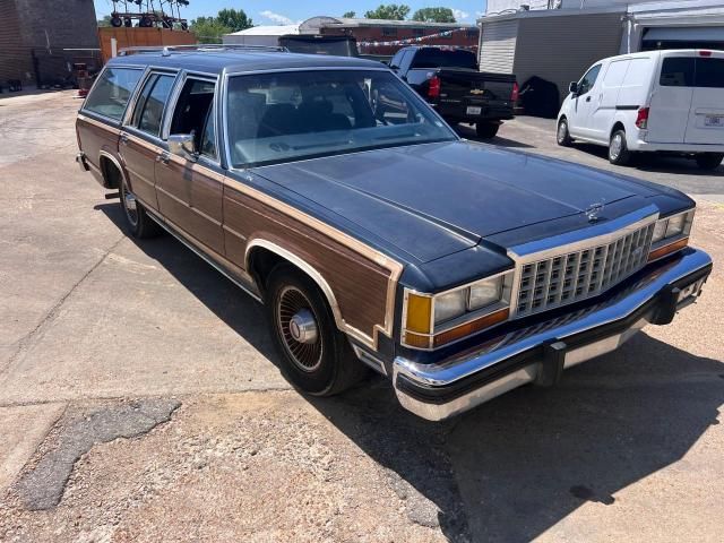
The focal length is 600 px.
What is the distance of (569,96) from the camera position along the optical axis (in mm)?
12672

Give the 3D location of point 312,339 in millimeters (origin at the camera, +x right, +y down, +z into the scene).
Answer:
(-254, 353, 3094)

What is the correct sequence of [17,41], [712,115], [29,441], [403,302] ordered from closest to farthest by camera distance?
[403,302]
[29,441]
[712,115]
[17,41]

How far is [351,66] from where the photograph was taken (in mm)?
4340

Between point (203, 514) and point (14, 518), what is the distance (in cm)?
79

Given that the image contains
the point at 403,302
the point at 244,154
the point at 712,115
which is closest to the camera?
the point at 403,302

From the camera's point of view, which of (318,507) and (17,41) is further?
(17,41)

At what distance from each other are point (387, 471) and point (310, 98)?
242 centimetres

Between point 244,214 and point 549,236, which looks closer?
point 549,236

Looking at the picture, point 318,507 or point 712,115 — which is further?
point 712,115

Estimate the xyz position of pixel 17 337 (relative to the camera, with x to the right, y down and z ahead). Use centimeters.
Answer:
(-234, 45, 408)

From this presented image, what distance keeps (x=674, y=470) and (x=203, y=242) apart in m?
3.06

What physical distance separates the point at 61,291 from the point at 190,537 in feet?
10.0

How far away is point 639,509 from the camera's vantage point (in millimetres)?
2586

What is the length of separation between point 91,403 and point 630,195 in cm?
316

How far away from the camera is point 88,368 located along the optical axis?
3699 millimetres

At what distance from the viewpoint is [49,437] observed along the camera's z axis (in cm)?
306

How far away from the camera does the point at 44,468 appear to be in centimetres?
284

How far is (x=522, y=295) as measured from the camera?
2629mm

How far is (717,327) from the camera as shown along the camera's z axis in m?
4.25

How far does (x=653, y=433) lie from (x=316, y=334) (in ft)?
5.95

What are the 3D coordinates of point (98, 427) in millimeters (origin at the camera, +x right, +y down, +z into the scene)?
(-1378, 815, 3141)

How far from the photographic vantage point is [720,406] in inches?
131
